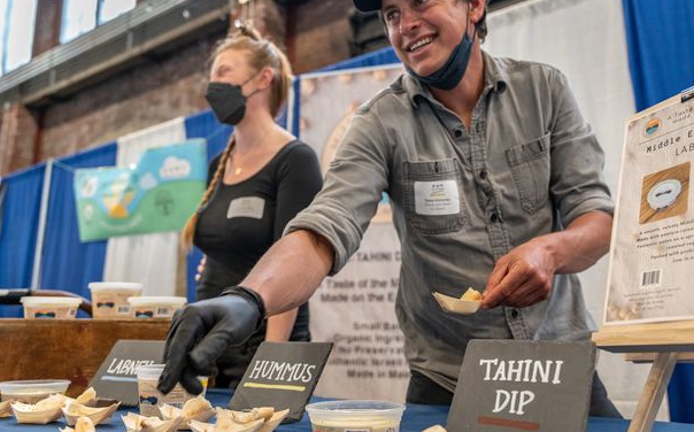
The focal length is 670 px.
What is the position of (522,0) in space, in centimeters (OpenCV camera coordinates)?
(130, -160, 487)

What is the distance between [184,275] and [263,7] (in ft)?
9.49

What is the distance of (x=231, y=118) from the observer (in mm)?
2165

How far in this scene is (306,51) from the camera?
261 inches

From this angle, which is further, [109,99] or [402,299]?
[109,99]

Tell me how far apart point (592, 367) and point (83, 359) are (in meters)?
1.22

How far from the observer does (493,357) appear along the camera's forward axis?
34.8 inches

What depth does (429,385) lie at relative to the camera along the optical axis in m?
1.44

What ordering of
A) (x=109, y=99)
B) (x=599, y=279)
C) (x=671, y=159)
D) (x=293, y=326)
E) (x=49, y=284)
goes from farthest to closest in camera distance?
(x=109, y=99)
(x=49, y=284)
(x=599, y=279)
(x=293, y=326)
(x=671, y=159)

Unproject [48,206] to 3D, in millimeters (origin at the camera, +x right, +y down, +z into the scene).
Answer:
(-2794, -93, 6371)

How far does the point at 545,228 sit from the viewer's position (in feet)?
4.91

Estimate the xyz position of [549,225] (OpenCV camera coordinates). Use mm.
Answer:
(464, 22, 1505)

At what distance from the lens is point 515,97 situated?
1.58 m

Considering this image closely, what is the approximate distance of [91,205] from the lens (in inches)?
221

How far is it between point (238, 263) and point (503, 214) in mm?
754

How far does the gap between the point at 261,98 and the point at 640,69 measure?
161 cm

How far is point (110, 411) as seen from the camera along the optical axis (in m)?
1.04

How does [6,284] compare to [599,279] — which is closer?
[599,279]

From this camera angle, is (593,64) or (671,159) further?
(593,64)

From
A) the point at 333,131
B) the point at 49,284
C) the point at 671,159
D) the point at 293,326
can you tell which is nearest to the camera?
the point at 671,159

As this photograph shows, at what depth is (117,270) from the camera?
5.41 meters

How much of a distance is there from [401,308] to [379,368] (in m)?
1.75

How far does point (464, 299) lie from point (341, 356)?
7.42 ft
